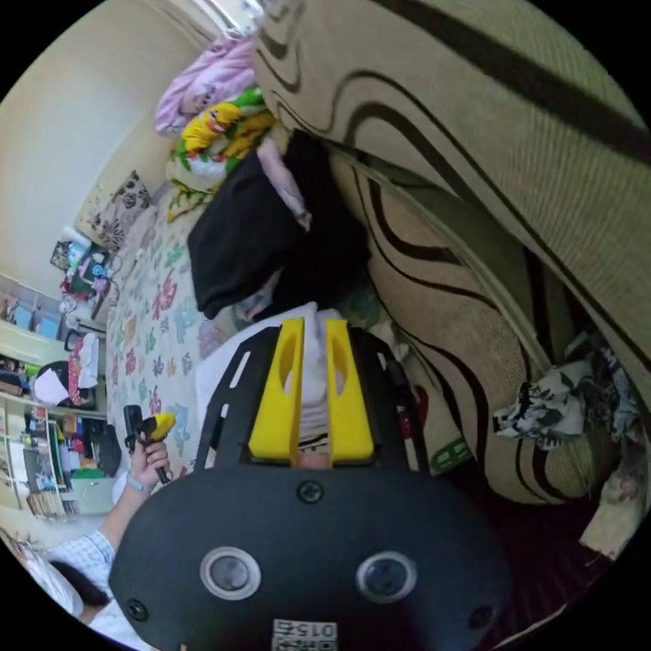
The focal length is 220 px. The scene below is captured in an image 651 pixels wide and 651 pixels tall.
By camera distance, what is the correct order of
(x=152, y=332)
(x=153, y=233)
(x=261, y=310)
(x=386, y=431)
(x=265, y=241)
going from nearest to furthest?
(x=386, y=431) < (x=265, y=241) < (x=261, y=310) < (x=152, y=332) < (x=153, y=233)

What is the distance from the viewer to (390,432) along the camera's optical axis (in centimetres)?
6.4

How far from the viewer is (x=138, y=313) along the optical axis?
795 mm

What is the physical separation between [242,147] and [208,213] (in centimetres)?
41.9

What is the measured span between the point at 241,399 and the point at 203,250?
327 mm

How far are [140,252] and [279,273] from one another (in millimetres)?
1373

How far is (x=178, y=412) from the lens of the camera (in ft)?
1.666

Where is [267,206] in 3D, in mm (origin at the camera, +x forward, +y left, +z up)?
(266, 78, 165)

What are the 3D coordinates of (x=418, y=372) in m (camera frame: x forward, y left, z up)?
(0.372, -0.172, -0.086)

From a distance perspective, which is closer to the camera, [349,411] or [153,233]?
[349,411]

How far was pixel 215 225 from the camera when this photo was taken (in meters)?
0.292

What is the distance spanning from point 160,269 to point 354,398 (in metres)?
1.078

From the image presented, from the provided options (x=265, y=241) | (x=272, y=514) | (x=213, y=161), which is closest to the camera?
(x=272, y=514)

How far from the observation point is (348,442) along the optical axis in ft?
0.201

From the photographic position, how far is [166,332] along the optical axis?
2.065 feet

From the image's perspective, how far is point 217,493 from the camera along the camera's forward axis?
4.1 centimetres

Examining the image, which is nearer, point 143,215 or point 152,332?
point 152,332

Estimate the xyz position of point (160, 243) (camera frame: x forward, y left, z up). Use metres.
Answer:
(0.893, 0.864, 0.436)

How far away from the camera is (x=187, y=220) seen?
32.25 inches

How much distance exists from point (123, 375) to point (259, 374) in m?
1.163

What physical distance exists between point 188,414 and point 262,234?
0.518m

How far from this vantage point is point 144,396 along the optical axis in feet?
1.990

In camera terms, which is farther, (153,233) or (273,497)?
(153,233)
